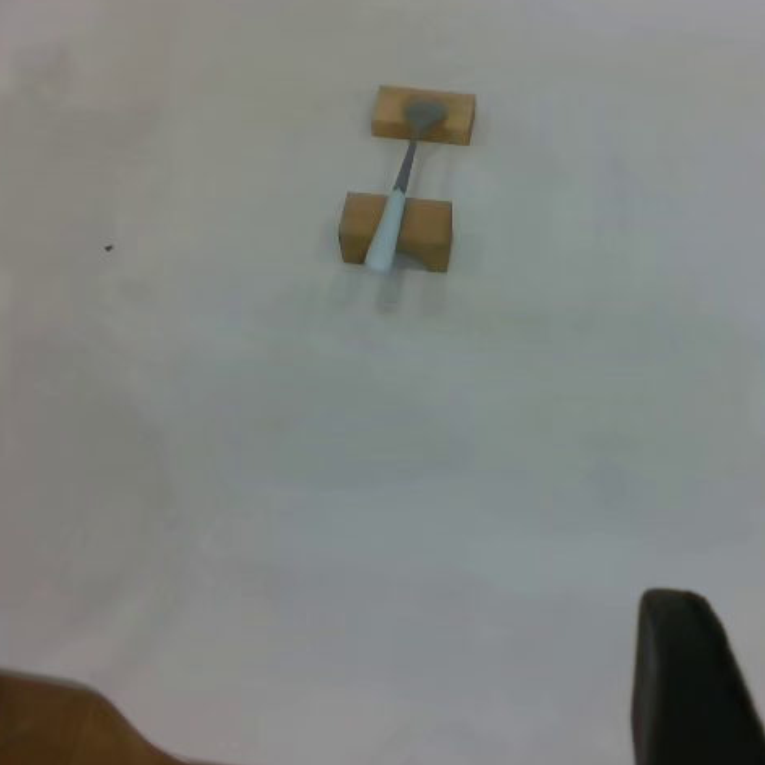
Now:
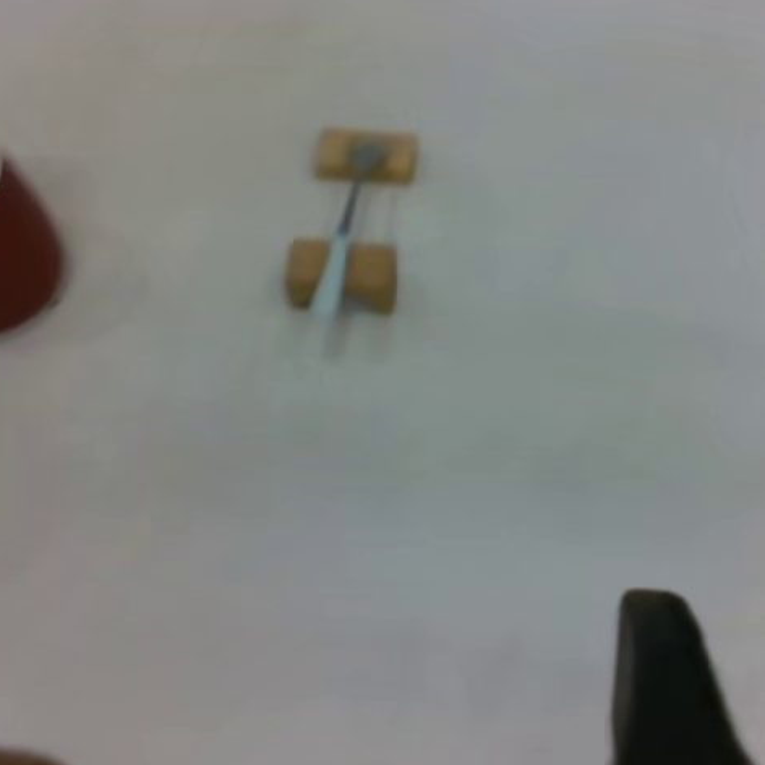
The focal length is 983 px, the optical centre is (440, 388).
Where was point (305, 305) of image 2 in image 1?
[359, 261]
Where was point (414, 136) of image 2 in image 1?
[472, 98]
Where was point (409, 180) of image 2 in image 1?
[466, 140]
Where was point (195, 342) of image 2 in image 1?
[247, 296]
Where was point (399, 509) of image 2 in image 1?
[448, 469]
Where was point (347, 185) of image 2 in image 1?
[404, 143]
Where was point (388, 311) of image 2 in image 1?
[442, 270]
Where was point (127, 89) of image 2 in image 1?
[185, 43]
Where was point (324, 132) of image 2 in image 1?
[382, 89]
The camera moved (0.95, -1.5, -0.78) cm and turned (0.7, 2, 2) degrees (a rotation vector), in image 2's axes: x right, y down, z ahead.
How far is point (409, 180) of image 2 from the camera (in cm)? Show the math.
In image 1: (466, 140)
Lens distortion: small
Without the rotation = (466, 140) rotated by (-0.7, -2, -2) degrees = (423, 153)
Disparity in y = 153 - 180 = -27 px
Pixels from centre = 153 - 388 = -235 px
Depth = (focal length * move down - pixels from centre * move ahead) / disparity = (983 * (-1.5) - (-235) * (-0.78)) / (-27) = (-1474.5 - 183.3) / (-27) = -1657.8 / (-27) = 61.4 cm
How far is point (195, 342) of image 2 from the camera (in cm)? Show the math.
In image 1: (247, 296)
Lens distortion: small
Without the rotation = (247, 296) rotated by (-0.7, -2, -2) degrees = (208, 315)
Disparity in y = 315 - 342 = -27 px
Pixels from centre = 315 - 388 = -73 px
Depth = (focal length * move down - pixels from centre * move ahead) / disparity = (983 * (-1.5) - (-73) * (-0.78)) / (-27) = (-1474.5 - 56.94) / (-27) = -1531.44 / (-27) = 56.7 cm
